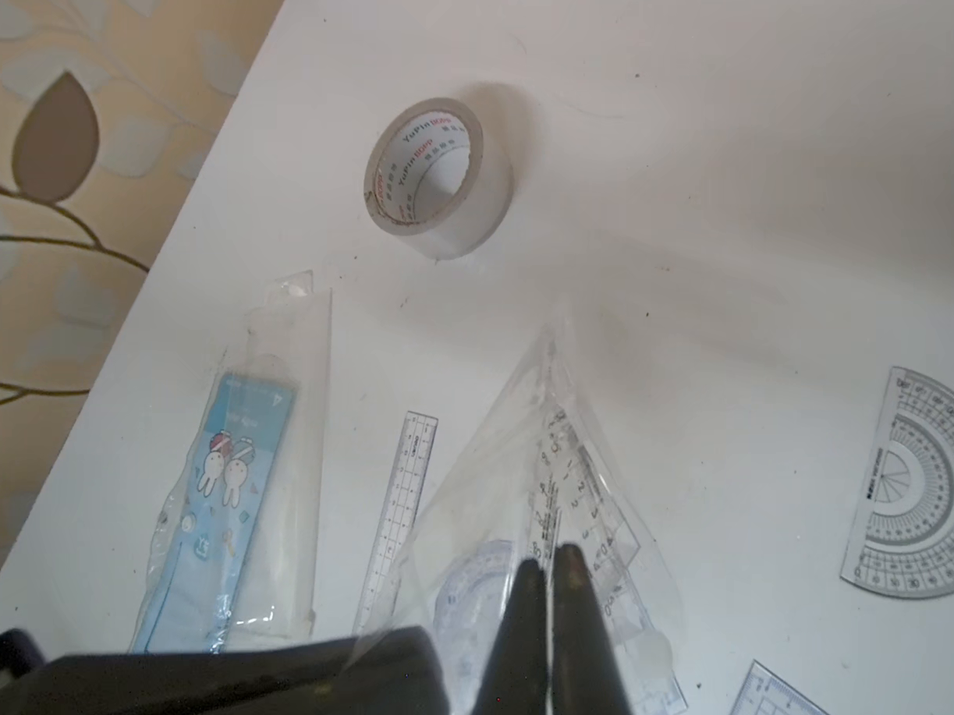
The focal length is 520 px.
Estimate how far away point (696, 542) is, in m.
0.274
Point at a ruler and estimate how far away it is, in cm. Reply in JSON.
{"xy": [420, 426], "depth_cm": 35.5}
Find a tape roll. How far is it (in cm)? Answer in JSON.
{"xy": [435, 172], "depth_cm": 41.2}
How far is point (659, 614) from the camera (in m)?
0.271
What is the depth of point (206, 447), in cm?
42.0
